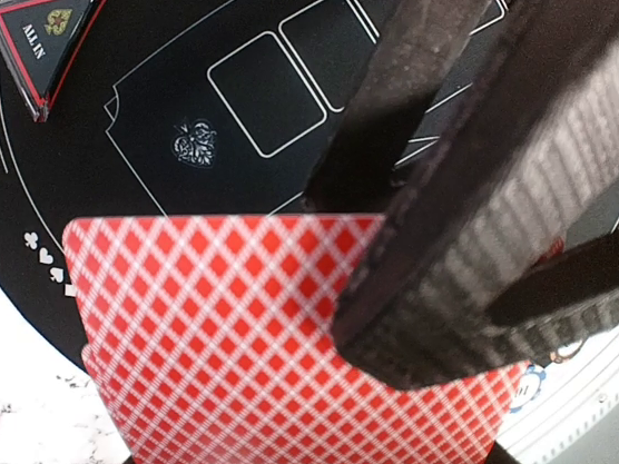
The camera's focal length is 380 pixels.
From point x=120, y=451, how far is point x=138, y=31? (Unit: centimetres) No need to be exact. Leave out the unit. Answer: 25
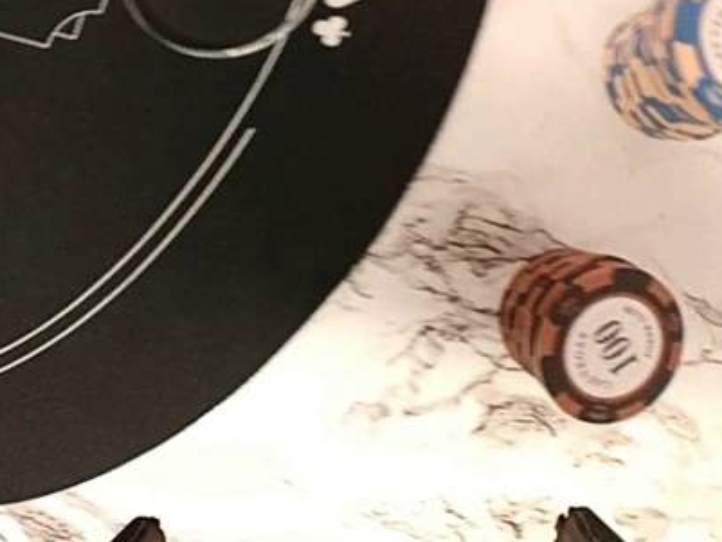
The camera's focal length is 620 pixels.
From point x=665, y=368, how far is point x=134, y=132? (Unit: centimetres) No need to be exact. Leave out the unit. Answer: 16
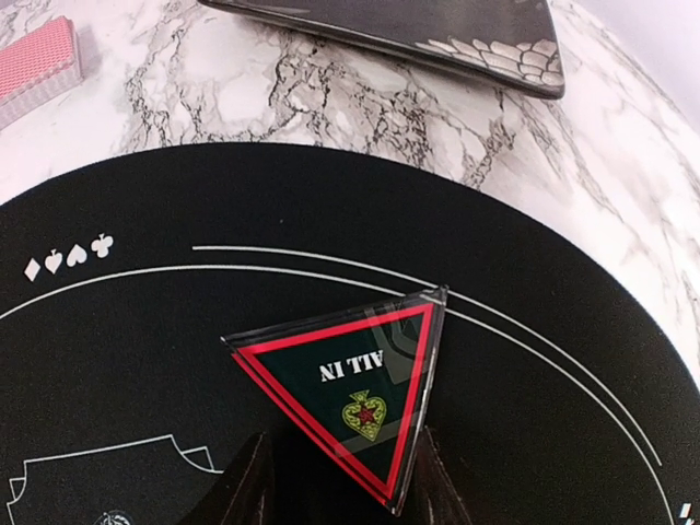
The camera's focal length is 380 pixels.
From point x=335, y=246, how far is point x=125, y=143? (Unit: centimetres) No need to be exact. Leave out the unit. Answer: 10
